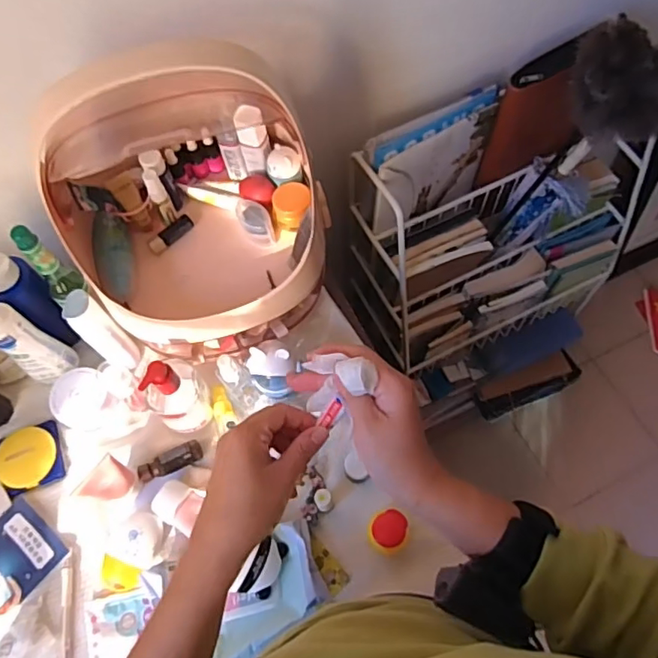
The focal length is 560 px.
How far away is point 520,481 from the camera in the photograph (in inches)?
57.12

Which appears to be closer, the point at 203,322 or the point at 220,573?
the point at 220,573

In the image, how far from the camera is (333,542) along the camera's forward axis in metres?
0.68

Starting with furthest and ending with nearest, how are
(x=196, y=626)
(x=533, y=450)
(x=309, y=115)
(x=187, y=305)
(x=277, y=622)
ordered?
(x=533, y=450)
(x=309, y=115)
(x=187, y=305)
(x=277, y=622)
(x=196, y=626)

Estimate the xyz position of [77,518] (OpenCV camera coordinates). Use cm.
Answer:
(-31.6, 23.8, 69.6)

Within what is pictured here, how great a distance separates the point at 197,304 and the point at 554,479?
46.64 inches

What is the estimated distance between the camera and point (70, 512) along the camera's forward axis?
70.2 cm

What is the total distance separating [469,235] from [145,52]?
0.62 m

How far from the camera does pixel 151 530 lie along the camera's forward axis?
674mm

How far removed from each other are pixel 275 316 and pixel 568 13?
2.381 ft

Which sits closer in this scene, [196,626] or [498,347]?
[196,626]

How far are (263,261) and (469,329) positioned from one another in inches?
21.34

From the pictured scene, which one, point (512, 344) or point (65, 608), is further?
point (512, 344)

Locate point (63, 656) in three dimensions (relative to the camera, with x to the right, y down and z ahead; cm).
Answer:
(-30.4, 37.6, 63.5)

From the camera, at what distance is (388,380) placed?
1.385 ft

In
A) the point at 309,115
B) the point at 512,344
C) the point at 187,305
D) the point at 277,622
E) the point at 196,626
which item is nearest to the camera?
the point at 196,626

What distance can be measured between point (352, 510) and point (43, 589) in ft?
1.24

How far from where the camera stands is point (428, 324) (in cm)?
107.1

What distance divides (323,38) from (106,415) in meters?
0.57

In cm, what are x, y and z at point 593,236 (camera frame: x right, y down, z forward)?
(51.2, -17.9, 109.5)

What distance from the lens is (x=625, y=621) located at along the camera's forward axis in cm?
37.7

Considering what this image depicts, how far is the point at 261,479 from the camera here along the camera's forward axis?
400 mm

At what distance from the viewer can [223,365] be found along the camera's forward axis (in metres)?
0.66
